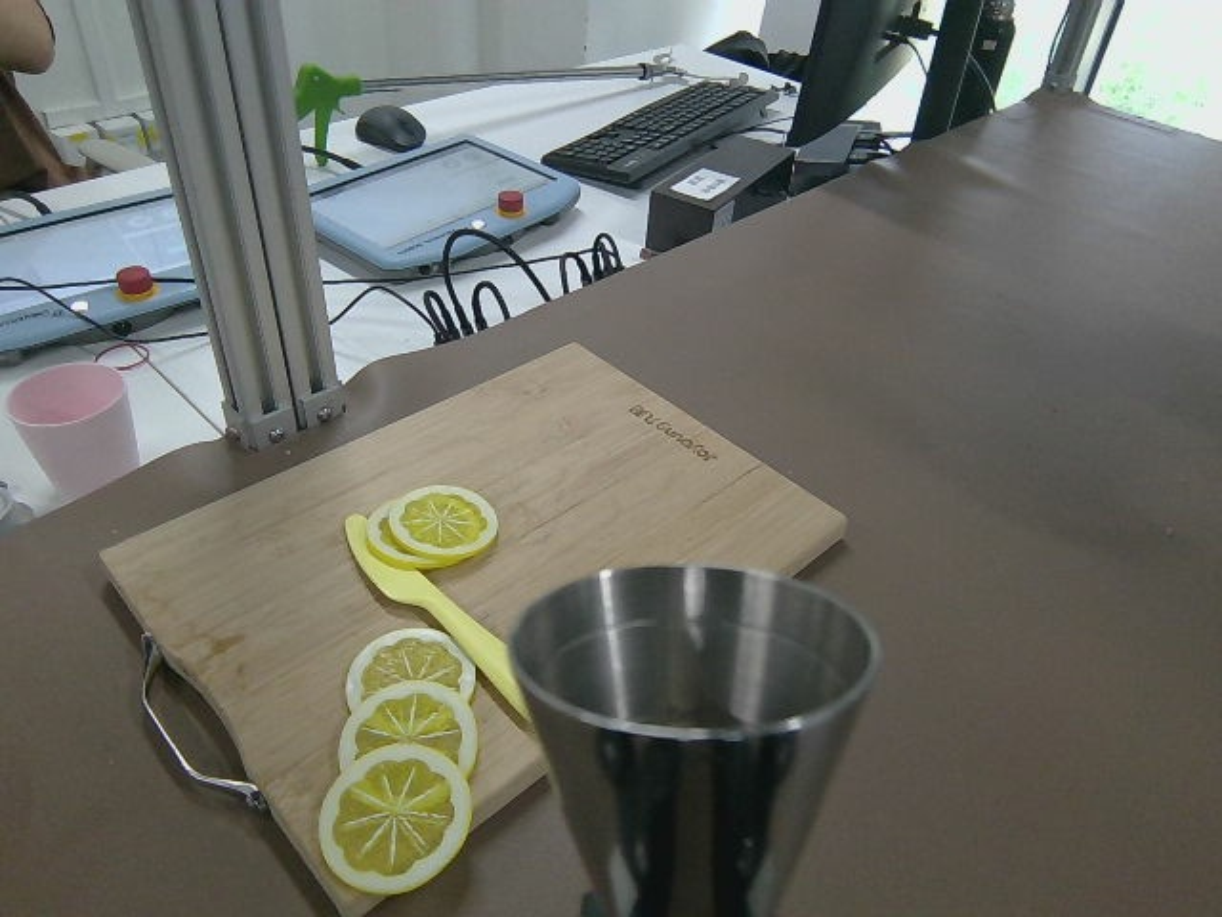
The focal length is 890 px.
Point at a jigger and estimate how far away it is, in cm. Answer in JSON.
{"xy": [694, 692], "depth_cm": 18.1}
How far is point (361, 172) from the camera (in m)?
1.047
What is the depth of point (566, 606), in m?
0.183
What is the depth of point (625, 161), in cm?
114.2
